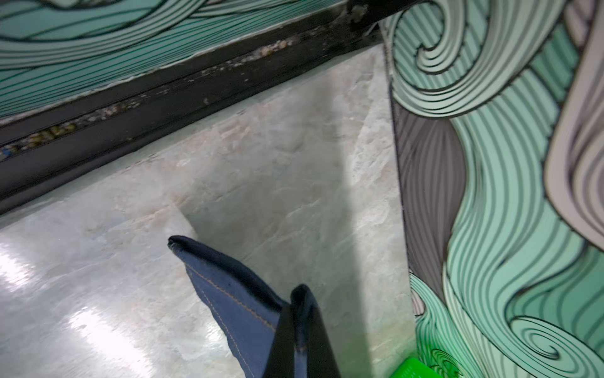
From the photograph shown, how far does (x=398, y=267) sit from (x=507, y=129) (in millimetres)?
263

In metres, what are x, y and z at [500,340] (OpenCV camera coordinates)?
(0.340, 0.227, 0.353)

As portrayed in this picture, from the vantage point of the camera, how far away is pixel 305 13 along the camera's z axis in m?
0.224

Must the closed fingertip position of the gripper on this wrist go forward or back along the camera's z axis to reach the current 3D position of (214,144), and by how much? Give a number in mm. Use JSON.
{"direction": "forward", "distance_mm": 90}

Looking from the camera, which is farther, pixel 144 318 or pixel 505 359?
pixel 505 359

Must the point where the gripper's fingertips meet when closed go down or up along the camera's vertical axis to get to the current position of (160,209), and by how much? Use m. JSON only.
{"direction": "up", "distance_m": 0.040}

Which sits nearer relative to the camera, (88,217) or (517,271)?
(88,217)

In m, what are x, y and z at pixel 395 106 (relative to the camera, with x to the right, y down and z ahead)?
(0.138, -0.116, 0.299)

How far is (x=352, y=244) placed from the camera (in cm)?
31.3

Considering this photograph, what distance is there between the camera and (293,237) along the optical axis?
0.257 m

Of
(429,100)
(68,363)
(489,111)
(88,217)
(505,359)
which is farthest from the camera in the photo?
(505,359)

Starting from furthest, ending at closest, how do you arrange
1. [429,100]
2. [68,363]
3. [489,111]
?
[429,100] > [489,111] > [68,363]

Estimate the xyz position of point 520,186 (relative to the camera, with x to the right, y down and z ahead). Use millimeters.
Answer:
(239, -8, 226)

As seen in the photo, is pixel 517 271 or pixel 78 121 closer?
pixel 78 121

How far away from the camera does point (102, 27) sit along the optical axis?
98mm

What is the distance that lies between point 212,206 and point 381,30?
0.886 ft

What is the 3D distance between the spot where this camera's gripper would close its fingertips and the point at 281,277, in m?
0.178

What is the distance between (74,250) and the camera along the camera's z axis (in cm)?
15.8

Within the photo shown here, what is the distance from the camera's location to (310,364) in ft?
0.204

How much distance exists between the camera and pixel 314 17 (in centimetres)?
23.9

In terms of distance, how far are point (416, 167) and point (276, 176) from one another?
22.4cm

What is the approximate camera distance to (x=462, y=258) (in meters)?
0.336

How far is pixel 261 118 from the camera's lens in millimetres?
198

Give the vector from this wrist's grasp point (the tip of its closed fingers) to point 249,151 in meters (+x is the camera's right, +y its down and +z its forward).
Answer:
(-0.045, -0.089, 0.107)

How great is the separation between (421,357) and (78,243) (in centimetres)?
78.5

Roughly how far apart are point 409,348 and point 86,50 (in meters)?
0.727
